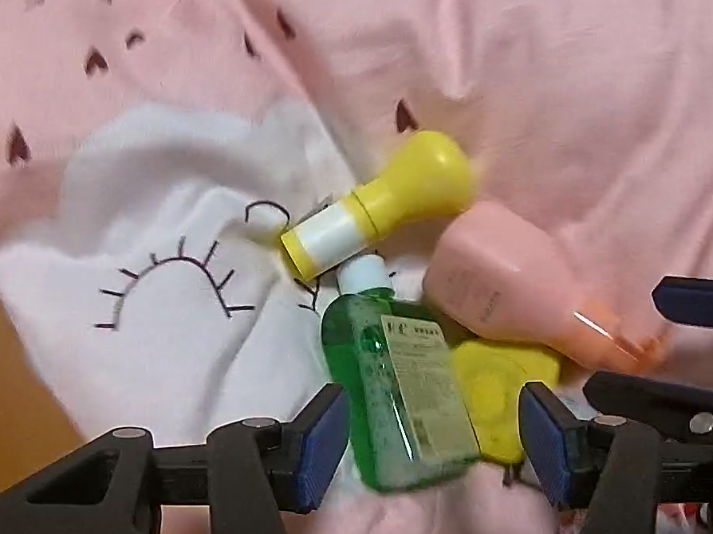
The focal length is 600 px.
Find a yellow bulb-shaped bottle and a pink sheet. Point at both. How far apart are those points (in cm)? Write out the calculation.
Yellow bulb-shaped bottle: pixel (384, 206), depth ≈ 23.3 cm
Pink sheet: pixel (591, 41), depth ≈ 24.4 cm
Difference in the image plane ≈ 11.6 cm
Depth difference = 24.4 - 23.3 = 1.1 cm
Total distance = √(difference in the image plane² + depth difference²) = √(11.6² + 1.1²) = 11.7 cm
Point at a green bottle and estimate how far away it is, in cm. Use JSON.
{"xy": [392, 385], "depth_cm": 21.3}
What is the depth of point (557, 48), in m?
0.243
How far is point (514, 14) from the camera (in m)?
0.247
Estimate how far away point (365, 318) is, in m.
0.224
